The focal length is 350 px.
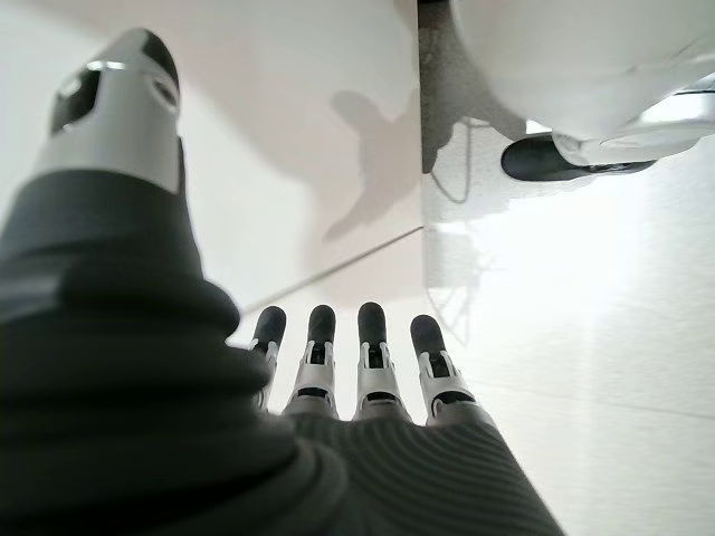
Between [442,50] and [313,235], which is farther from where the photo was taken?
[442,50]

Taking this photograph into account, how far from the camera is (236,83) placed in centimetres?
19.7

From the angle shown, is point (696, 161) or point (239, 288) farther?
point (696, 161)

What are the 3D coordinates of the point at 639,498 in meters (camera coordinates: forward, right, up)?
(0.575, 0.492, -0.402)

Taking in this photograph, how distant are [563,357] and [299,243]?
21.76 inches

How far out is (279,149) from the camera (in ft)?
0.771

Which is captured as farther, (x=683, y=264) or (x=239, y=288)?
(x=683, y=264)

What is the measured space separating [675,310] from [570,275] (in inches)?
5.44

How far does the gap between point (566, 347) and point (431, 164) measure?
376mm

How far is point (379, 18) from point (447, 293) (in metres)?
0.449

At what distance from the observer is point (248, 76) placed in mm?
207

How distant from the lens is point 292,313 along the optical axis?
25.0cm

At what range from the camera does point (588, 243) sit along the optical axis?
0.550m

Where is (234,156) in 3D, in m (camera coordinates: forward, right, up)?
(0.196, -0.056, 0.052)

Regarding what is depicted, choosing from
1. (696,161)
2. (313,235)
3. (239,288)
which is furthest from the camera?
(696,161)

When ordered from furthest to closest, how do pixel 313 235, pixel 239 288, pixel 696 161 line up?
pixel 696 161 > pixel 313 235 > pixel 239 288

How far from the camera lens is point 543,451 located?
0.619 metres

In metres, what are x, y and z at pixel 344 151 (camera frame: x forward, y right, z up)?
(0.324, 0.010, 0.091)

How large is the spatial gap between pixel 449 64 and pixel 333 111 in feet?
1.280

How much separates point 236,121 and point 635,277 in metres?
0.616

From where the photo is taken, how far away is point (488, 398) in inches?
25.15

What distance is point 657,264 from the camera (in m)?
0.521

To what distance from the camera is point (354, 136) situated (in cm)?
34.2
